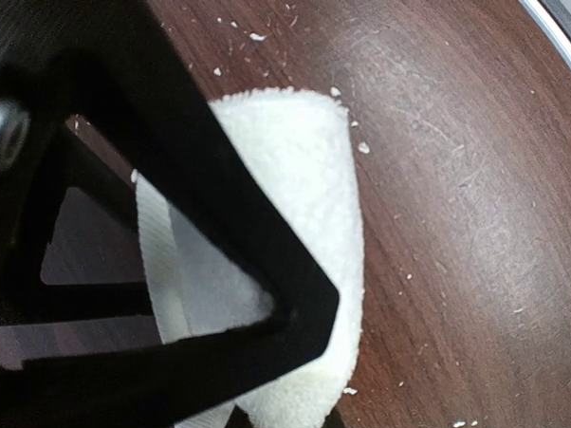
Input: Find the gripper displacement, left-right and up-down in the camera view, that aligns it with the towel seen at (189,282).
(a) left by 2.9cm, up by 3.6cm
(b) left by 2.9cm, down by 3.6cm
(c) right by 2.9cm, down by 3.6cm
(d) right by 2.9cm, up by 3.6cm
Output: a
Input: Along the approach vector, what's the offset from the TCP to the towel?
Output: 1.6cm
